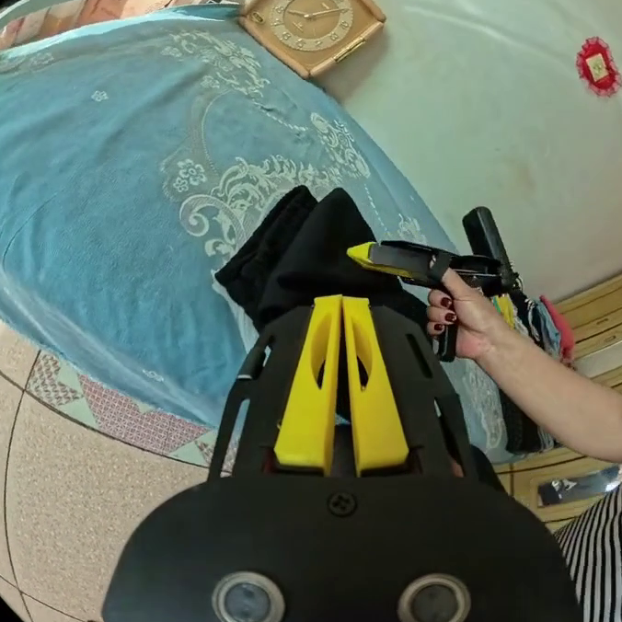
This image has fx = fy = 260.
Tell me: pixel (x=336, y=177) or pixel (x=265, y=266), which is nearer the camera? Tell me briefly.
The closer one is pixel (x=265, y=266).
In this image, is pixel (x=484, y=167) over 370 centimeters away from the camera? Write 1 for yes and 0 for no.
0
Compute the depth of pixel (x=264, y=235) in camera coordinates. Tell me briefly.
I'd estimate 51.6 centimeters.
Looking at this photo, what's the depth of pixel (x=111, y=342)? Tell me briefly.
34.8 centimeters.
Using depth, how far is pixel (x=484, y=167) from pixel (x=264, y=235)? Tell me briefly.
Around 189.3 centimeters.
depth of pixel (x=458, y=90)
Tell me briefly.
The camera is 111.9 centimeters from pixel (x=458, y=90).
